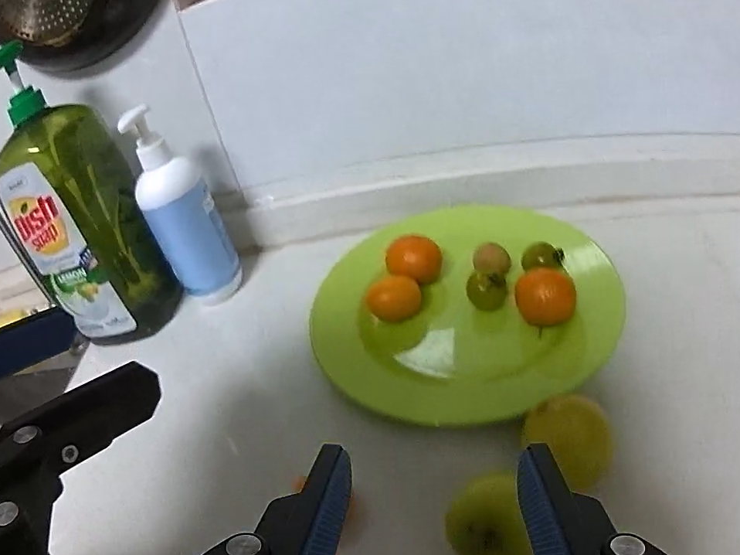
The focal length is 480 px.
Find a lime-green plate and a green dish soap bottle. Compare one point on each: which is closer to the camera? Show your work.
Lime-green plate: at (455, 366), depth: about 30.7 cm
Green dish soap bottle: at (64, 185), depth: about 27.2 cm
Comparison: 27.2 < 30.7
Answer: green dish soap bottle
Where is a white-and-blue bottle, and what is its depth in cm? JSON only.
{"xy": [171, 192], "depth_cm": 32.2}
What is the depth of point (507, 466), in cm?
25.6
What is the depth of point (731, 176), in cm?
40.2
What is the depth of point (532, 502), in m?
0.106
